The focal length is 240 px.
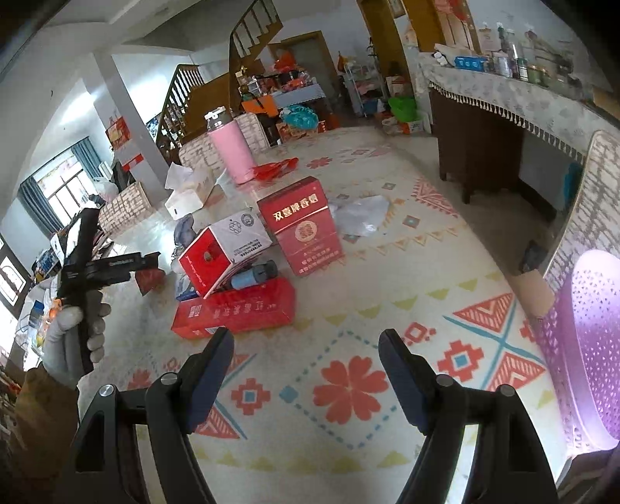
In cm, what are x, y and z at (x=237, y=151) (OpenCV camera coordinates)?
(-14.7, -24.6, 45.0)

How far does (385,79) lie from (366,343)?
399.8 cm

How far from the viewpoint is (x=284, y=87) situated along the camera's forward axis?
2.300m

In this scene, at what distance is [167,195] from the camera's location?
253.8 centimetres

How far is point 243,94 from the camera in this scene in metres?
2.182

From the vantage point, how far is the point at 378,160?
378mm

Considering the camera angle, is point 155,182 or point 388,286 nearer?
point 388,286

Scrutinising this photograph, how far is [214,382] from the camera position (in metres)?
0.083

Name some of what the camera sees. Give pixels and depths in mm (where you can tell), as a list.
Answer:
- purple mesh waste basket [589, 349]
- white-and-red box [225, 248]: 184 mm

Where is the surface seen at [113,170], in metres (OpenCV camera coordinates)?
(-2.664, -1.342, 2.272)

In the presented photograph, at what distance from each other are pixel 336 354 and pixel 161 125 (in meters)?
3.964

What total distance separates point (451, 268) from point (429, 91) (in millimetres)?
1600

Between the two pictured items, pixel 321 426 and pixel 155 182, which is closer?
pixel 321 426

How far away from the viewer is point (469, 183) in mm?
1194

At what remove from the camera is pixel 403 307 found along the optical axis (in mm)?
184

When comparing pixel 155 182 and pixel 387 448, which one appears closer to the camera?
pixel 387 448

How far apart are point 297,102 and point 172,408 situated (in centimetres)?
302.5

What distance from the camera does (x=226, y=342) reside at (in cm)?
10.1
